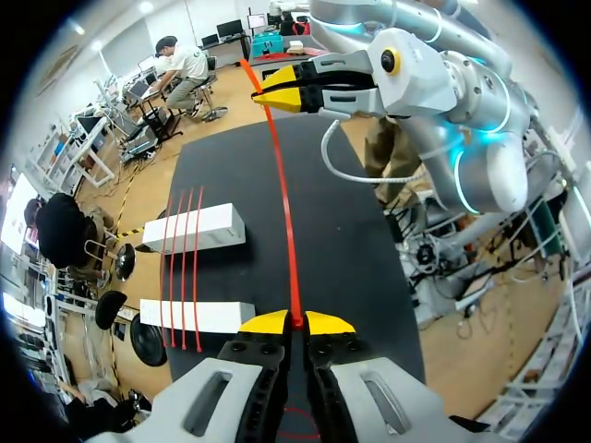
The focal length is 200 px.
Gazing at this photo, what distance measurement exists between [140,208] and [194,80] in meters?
1.477

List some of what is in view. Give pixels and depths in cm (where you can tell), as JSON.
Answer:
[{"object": "thin red strand", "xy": [286, 211]}, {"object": "black table", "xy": [350, 258], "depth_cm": 48.4}]

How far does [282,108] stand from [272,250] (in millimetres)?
381

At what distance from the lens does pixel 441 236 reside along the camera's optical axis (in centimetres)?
103.3

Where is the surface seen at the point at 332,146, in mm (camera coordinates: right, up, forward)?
(119, 295, 653)

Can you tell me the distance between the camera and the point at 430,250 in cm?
104.5

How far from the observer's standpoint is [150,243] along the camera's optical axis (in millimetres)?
406

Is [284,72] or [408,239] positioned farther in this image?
[408,239]

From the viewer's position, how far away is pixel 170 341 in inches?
15.38

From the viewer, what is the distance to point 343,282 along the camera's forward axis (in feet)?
1.507

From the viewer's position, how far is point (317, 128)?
0.699 metres

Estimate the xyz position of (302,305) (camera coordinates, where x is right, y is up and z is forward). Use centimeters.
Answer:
(0.6, -18.2, 44.0)

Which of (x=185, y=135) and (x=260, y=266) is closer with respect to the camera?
(x=260, y=266)

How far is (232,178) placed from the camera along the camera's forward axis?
606 millimetres

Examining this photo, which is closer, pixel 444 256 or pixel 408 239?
pixel 444 256

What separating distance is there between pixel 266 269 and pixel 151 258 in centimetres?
146.0

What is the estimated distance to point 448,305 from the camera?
2.721 ft

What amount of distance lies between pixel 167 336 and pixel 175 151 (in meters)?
2.209
